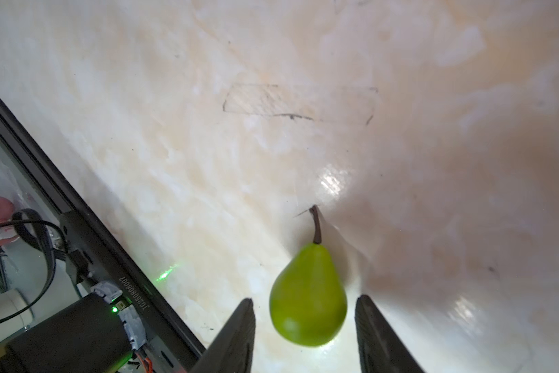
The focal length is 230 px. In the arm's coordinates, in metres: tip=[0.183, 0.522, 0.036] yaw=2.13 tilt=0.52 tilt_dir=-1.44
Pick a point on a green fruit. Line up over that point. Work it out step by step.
Green fruit: at (308, 294)
Where the gripper would land: (303, 309)
Error right in the image ≈ 0.004 m
Error up in the image ≈ 0.012 m
Image right, in the arm's axes = (cos(yaw), sin(yaw)) = (cos(2.13), sin(2.13)) = (-0.531, 0.848)
Image up, in the arm's axes = (-sin(yaw), cos(yaw)) = (-0.848, -0.531)
Move = error right × image right + error up × image up = 0.004 × (-0.531, 0.848) + 0.012 × (-0.848, -0.531) = (-0.012, -0.003) m
Goal = tip + move = (0.183, 0.522) + (-0.012, -0.003) = (0.171, 0.519) m
Distance to move = √((-0.012)² + (-0.003)²) = 0.012 m
Already lined up (within 0.02 m)? 0.012 < 0.02, so yes
